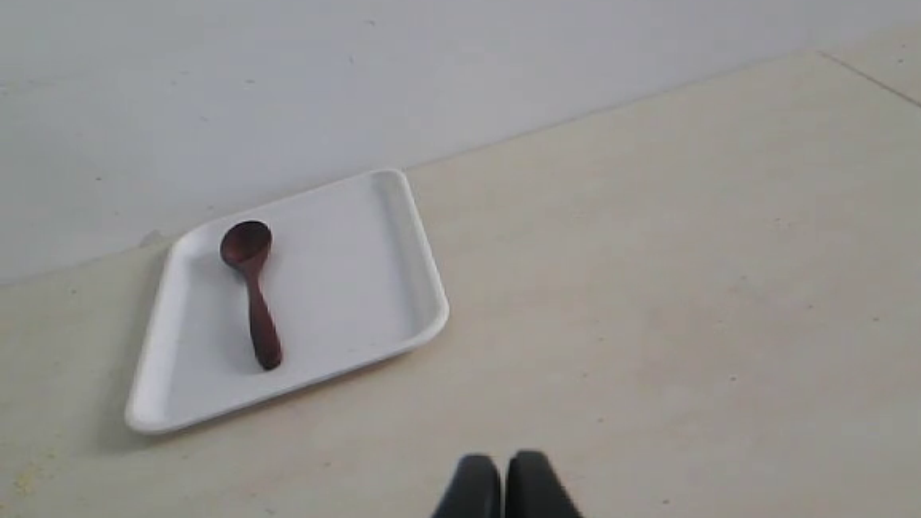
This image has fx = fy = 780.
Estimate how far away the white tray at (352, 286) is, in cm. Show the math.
True size: about 19.8 cm
Edge pixels: (144, 342), (429, 247)
Apparent size = sqrt((429 - 144)^2 + (342 - 247)^2) = 300 px
Depth = focal length * true size / apparent size = 780 * 19.8 / 300 = 51.5 cm
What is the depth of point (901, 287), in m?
0.412
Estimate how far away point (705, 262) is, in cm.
46.9
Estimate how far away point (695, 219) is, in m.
0.510
